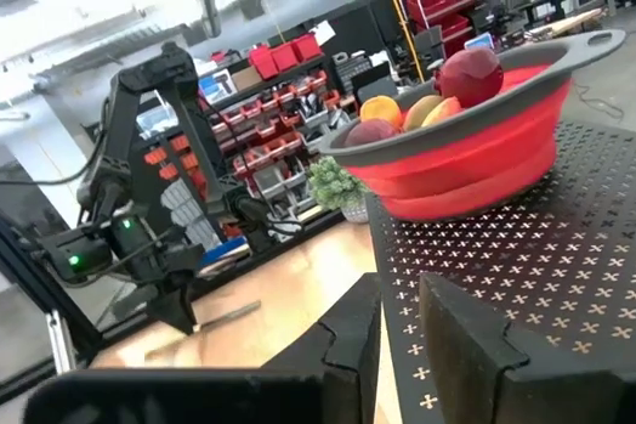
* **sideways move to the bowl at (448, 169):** 44 mm to the right
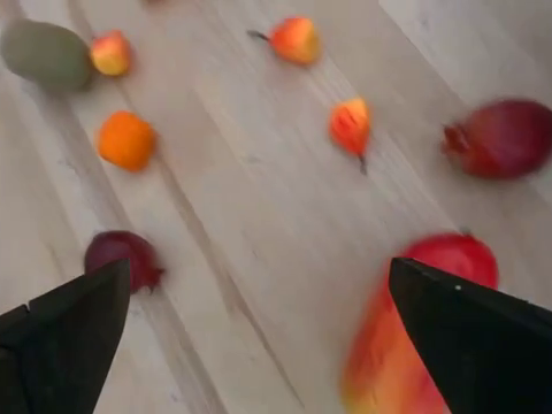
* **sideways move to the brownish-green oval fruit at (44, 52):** 146 mm to the left
